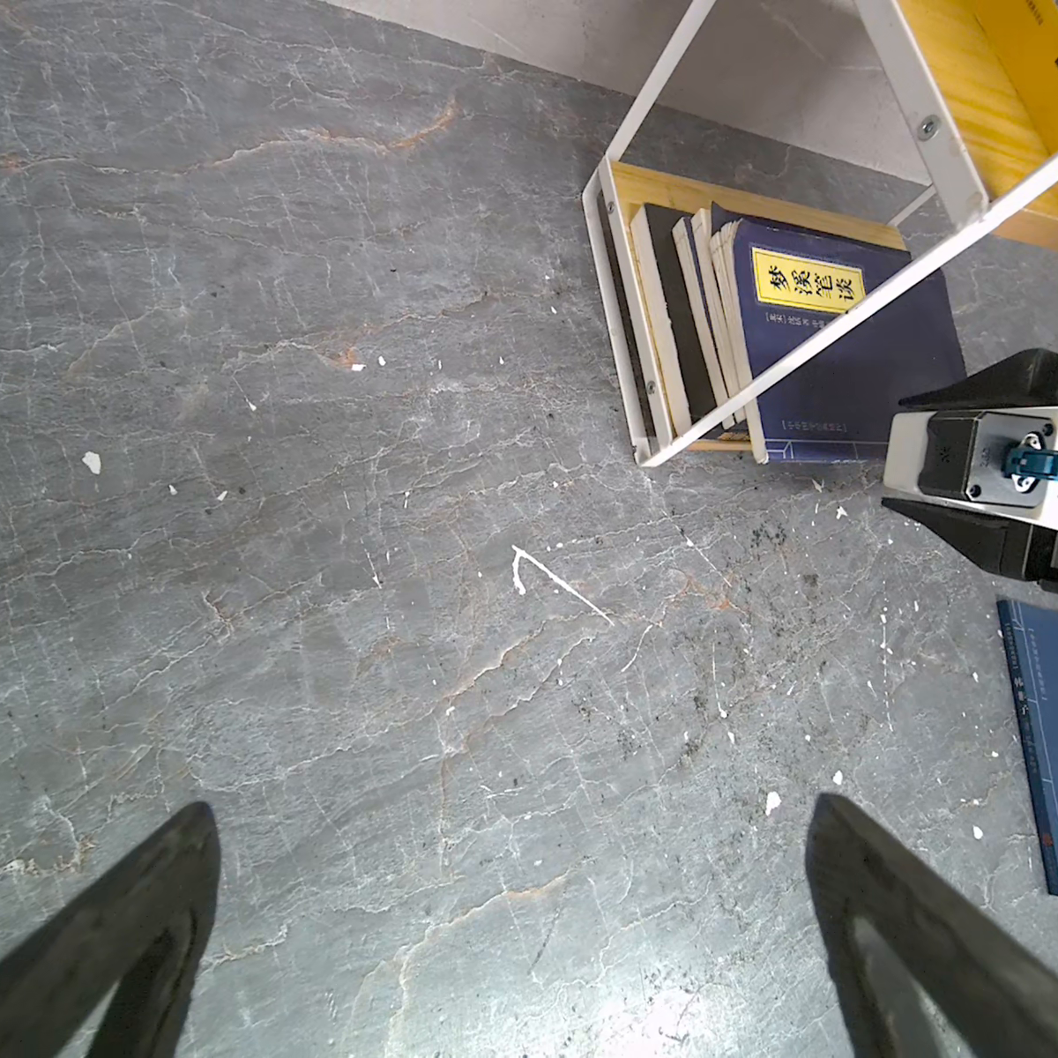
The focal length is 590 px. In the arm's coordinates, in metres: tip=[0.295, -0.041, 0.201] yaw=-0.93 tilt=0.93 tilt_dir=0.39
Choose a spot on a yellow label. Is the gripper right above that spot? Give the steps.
Yellow label: pixel (800, 281)
Going straight down, the gripper lands at: (371, 812)
Gap right in the picture ≈ 0.216 m
Gap up in the picture ≈ 0.265 m
Picture right, in the arm's axes = (cos(yaw), sin(yaw)) = (cos(-0.93), sin(-0.93)) = (0.598, -0.802)
Picture up, in the arm's axes = (-sin(yaw), cos(yaw)) = (0.802, 0.598)
Move = gap right × picture right + gap up × picture up = 0.216 × (0.598, -0.802) + 0.265 × (0.802, 0.598) = (0.342, -0.015) m
Goal = tip + move = (0.295, -0.041) + (0.342, -0.015) = (0.637, -0.056) m
Distance to move = √(0.342² + (-0.015)²) = 0.342 m
Lined up (within 0.02 m)? 0.342 ≥ 0.02, so no
